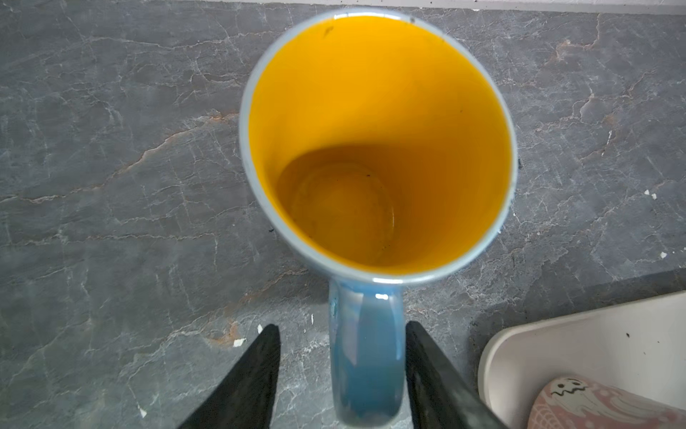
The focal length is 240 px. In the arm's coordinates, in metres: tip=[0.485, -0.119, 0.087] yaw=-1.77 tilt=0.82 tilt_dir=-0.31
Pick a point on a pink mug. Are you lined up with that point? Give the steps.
Pink mug: pixel (594, 405)
Going straight down, the gripper lands at: (342, 340)
Gap right in the image: about 0.147 m
Gap up in the image: about -0.040 m
Image right, in the arm's axes = (cos(yaw), sin(yaw)) = (cos(-1.77), sin(-1.77)) = (-0.198, -0.980)
Image up, in the arm's axes = (-sin(yaw), cos(yaw)) = (0.980, -0.198)
Move = gap right * image right + gap up * image up = 0.147 * (-0.198, -0.980) + (-0.040) * (0.980, -0.198) = (-0.068, -0.136) m
New position = tip + move = (0.485, -0.119) + (-0.068, -0.136) = (0.417, -0.255) m
Distance to move = sqrt((-0.068)^2 + (-0.136)^2) = 0.152 m
Lined up (within 0.02 m)? 0.152 >= 0.02, so no
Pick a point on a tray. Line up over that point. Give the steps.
Tray: pixel (594, 334)
Going straight down, the gripper lands at: (342, 340)
Gap right in the image: about 0.193 m
Gap up in the image: about -0.010 m, ignoring height (the point only appears above the landing spot because of the viewpoint)
Image right, in the arm's axes = (cos(yaw), sin(yaw)) = (cos(-1.77), sin(-1.77)) = (-0.198, -0.980)
Image up, in the arm's axes = (-sin(yaw), cos(yaw)) = (0.980, -0.198)
Move = gap right * image right + gap up * image up = 0.193 * (-0.198, -0.980) + (-0.010) * (0.980, -0.198) = (-0.048, -0.187) m
New position = tip + move = (0.485, -0.119) + (-0.048, -0.187) = (0.437, -0.306) m
Distance to move = sqrt((-0.048)^2 + (-0.187)^2) = 0.193 m
Lined up already (within 0.02 m)? 0.193 >= 0.02, so no
